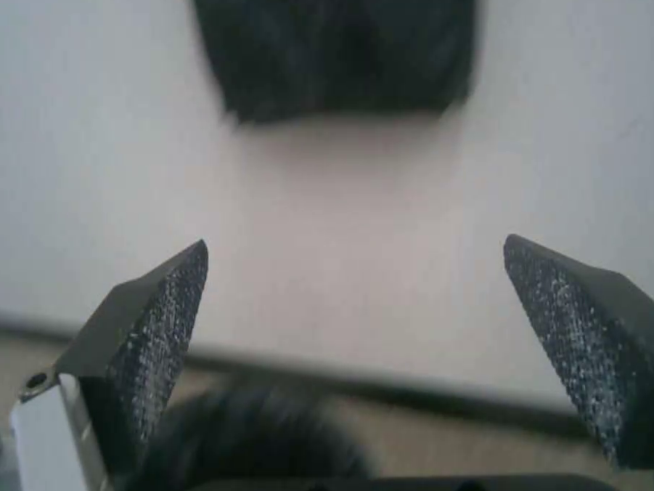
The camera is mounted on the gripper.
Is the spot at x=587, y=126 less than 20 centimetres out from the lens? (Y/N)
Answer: N
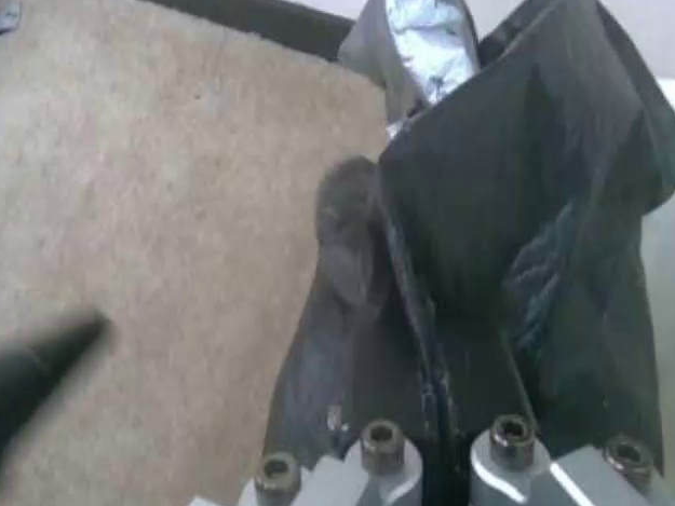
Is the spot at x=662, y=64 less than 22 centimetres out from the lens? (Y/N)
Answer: N
